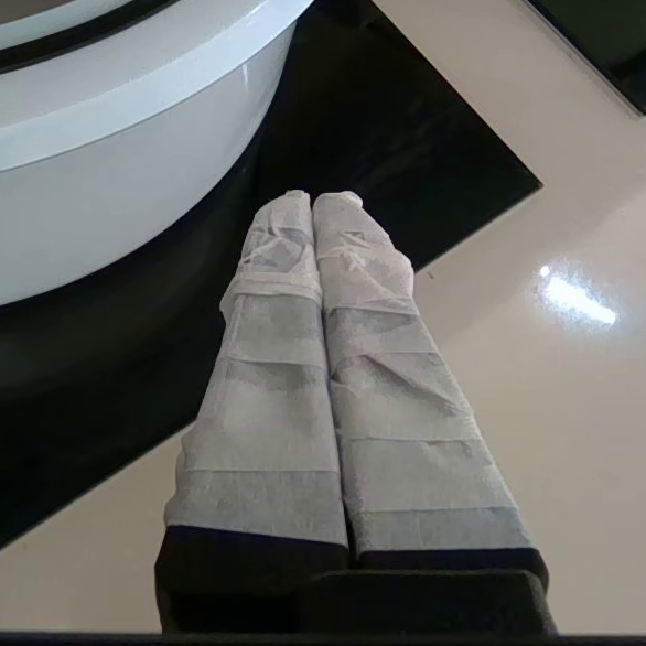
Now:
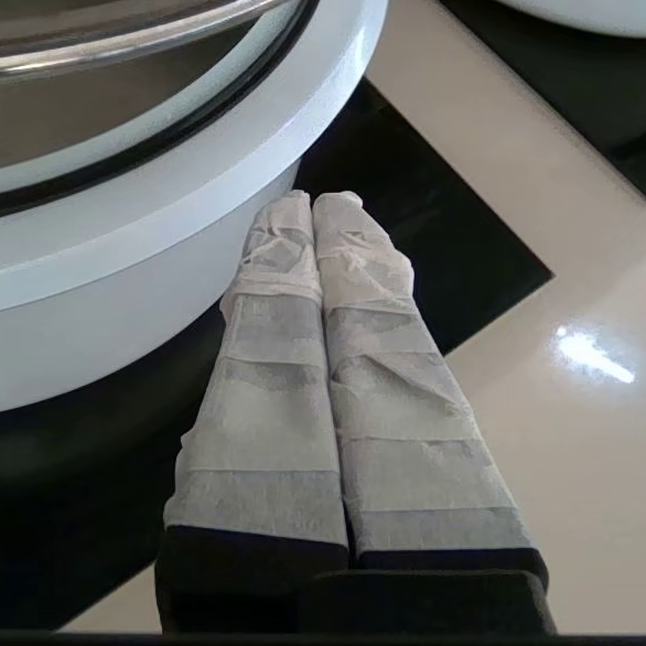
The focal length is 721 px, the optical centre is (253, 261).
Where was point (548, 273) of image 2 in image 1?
[537, 183]
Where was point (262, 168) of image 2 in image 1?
[247, 39]
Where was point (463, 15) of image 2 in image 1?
out of view
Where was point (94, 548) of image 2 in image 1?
[77, 453]
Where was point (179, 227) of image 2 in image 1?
[158, 98]
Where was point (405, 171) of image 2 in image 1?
[395, 82]
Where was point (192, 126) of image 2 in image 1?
out of view
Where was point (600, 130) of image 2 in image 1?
[595, 43]
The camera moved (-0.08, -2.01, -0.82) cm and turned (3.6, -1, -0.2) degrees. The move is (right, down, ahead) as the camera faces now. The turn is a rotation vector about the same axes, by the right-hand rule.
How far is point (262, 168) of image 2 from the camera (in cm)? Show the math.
In image 1: (247, 39)
Lens distortion: small
Corrected for the turn = (247, 39) rotated by (-3.6, 1, 0.2) degrees = (260, 88)
Shift in y = 88 − 168 = -80 px
Pixels from centre = 88 − 261 = -173 px
Depth = (focal length × move down − pixels from centre × move ahead) ÷ shift = (721 × (-2.01) − (-173) × (-0.82)) ÷ (-80) = (-1449.21 − 141.86) ÷ (-80) = -1591.07 ÷ (-80) = 19.9 cm
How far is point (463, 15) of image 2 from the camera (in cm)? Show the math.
In image 1: out of view, so can't triangulate
Depth ≈ 43.7 cm
